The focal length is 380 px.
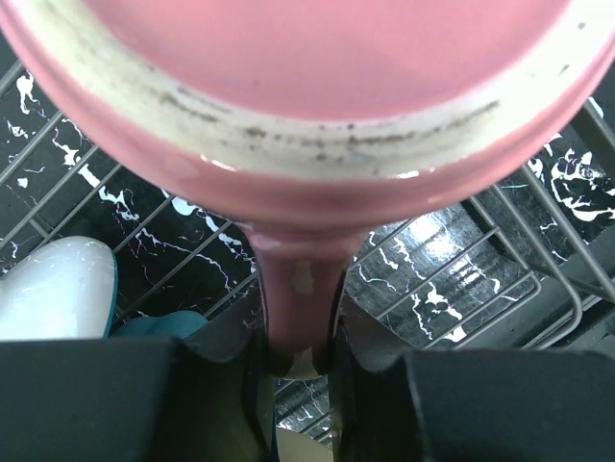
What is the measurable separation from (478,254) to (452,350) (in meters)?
0.199

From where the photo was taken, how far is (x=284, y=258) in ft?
0.214

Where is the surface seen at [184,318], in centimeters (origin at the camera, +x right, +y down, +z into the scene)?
(-6.2, 4.1, 18.4)

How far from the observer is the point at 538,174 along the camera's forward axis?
0.204 metres

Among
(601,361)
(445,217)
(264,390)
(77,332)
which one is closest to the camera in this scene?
(601,361)

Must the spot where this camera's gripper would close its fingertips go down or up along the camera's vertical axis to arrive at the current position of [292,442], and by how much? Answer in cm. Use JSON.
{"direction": "down", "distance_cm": 8.9}

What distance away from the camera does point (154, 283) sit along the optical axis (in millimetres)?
233

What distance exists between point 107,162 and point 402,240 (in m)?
0.179

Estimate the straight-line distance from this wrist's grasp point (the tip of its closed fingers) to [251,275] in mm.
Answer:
84

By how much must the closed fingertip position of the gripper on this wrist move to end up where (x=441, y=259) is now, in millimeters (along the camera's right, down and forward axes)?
(79, -5, 68)

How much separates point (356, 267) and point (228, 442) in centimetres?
16.6

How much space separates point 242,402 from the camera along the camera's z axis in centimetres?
6.3

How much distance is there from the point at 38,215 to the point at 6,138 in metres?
0.048

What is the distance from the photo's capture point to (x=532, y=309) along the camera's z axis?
219 mm

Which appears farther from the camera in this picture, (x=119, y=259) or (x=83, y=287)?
(x=119, y=259)

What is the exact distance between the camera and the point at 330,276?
71 mm

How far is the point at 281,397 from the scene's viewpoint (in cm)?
24.2

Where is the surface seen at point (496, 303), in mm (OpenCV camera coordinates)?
(111, 41, 220)

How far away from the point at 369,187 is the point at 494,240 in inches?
7.50

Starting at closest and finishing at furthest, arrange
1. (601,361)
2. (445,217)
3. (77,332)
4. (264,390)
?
(601,361) < (264,390) < (77,332) < (445,217)

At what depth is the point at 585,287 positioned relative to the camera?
0.203 meters

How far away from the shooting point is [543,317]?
0.721ft

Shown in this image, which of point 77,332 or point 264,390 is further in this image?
point 77,332

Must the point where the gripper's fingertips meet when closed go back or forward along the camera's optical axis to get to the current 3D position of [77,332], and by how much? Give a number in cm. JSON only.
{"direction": "back", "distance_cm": 3.2}

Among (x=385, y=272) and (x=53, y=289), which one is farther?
(x=385, y=272)

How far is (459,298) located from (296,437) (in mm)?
122

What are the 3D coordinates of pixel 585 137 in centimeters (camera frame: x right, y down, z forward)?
(14.8, -5.2, 19.8)
